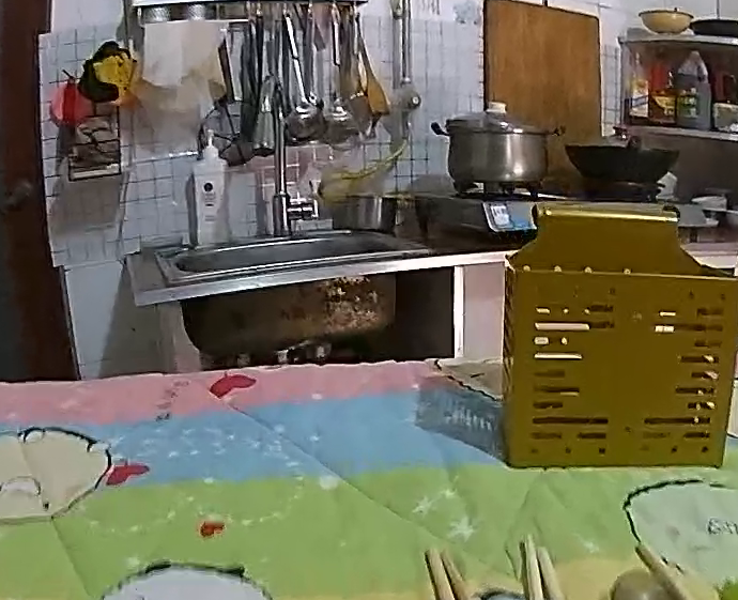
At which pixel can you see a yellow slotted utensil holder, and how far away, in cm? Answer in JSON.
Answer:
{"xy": [618, 367], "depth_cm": 39.1}

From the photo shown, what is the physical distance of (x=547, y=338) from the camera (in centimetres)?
39.4

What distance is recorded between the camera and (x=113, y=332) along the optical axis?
5.339 feet

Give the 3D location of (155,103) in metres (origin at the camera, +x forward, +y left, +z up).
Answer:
(1.440, 0.495, 0.469)

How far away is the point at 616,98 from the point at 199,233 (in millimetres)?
1410

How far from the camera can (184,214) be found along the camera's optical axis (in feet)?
5.39

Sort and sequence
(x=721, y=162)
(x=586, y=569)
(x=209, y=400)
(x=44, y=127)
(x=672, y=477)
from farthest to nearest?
(x=721, y=162)
(x=44, y=127)
(x=209, y=400)
(x=672, y=477)
(x=586, y=569)

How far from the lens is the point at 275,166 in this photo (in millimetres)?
1578

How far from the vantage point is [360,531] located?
0.34 m

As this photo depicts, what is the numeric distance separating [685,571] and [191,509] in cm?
27.7

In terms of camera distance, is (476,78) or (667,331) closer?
(667,331)

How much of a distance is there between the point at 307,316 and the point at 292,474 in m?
0.88

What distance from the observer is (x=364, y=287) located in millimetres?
1319

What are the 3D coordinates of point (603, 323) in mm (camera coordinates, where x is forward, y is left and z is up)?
(390, -143, -12)

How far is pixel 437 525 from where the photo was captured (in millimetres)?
344

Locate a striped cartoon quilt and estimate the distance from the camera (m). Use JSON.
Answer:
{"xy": [124, 549], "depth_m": 0.328}

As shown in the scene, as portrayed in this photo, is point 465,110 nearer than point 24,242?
No

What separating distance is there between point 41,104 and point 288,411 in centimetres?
135.1

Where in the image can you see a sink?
[285, 260]

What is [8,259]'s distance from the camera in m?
1.50
